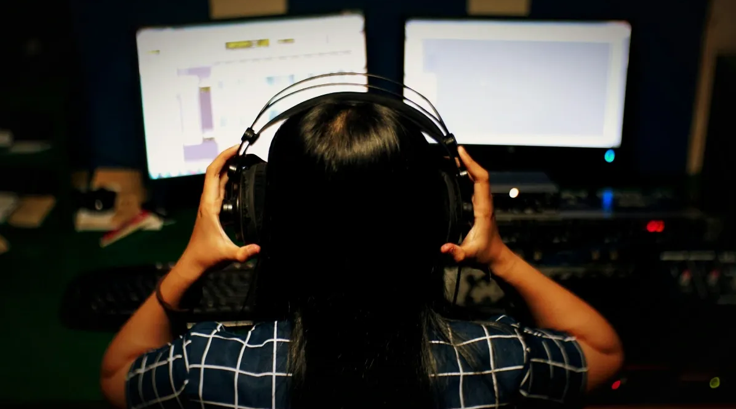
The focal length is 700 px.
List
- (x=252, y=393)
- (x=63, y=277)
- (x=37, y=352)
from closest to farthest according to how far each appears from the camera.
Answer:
(x=252, y=393) → (x=37, y=352) → (x=63, y=277)

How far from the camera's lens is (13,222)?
1.57m

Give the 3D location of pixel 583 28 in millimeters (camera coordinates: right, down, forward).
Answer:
(462, -377, 1498)

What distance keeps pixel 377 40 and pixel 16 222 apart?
35.7 inches

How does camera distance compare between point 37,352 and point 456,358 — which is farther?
point 37,352

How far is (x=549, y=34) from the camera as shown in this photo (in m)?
1.50

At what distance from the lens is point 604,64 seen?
4.99 ft

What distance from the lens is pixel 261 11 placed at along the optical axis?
1.58 meters

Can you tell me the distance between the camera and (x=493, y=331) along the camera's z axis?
2.92ft

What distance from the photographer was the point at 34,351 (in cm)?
116

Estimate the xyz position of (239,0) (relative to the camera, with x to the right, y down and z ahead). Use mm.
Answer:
(-288, -455, 1569)

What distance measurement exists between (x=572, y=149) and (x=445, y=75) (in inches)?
12.9

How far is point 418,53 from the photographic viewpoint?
60.3 inches

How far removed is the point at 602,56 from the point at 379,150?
3.19 feet

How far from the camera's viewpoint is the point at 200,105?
1.50 metres

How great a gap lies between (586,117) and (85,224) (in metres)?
1.13

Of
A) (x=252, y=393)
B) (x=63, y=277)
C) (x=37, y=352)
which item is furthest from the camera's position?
(x=63, y=277)

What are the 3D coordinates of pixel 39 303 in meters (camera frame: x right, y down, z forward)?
(-0.60, 0.18, 1.29)

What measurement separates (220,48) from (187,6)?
174 millimetres

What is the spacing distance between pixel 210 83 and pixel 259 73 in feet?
0.34

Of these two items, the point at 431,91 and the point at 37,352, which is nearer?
the point at 37,352

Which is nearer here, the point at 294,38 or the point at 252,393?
the point at 252,393

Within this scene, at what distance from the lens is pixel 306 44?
4.96 ft
